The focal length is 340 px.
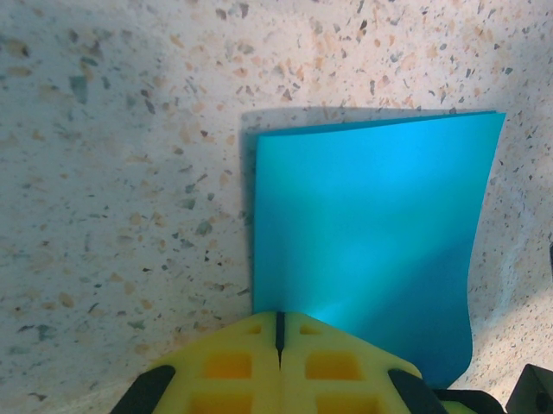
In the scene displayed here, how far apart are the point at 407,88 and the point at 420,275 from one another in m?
0.065

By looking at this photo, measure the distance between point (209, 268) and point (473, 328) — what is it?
0.460 ft

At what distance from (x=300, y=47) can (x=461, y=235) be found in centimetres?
9.4

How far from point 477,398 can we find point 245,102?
0.410 ft

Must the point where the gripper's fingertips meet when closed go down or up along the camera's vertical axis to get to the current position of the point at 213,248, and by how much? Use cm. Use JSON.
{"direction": "up", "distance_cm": 2.4}

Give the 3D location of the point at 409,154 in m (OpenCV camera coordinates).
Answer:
(0.038, -0.015, 0.096)

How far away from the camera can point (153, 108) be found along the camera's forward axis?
0.205 ft

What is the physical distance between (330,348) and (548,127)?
13.2 cm

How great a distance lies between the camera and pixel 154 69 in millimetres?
61

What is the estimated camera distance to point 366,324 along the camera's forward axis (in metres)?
0.113

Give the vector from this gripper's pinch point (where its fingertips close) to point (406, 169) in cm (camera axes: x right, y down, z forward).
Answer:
(3.7, -4.5, 0.4)

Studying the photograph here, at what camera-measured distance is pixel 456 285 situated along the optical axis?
0.134 meters

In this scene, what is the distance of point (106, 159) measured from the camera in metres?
0.061

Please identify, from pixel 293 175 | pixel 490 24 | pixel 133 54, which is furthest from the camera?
pixel 490 24

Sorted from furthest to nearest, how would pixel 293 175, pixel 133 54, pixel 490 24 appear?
1. pixel 490 24
2. pixel 293 175
3. pixel 133 54

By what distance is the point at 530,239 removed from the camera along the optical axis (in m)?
0.158

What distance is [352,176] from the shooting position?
88mm

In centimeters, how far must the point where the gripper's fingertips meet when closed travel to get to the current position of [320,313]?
1.4

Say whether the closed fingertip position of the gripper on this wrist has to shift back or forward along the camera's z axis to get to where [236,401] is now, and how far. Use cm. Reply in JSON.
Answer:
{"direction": "back", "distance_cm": 3.5}

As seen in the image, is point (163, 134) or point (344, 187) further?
point (344, 187)

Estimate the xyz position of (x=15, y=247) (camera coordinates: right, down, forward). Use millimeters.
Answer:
(-46, 7, 59)

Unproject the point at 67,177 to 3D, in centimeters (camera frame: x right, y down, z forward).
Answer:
(-3.7, -0.5, 5.9)

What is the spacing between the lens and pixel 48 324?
0.065 m

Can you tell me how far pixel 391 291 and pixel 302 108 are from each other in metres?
0.072

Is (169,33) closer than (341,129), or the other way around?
(169,33)

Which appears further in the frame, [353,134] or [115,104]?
[353,134]

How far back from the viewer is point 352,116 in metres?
0.085
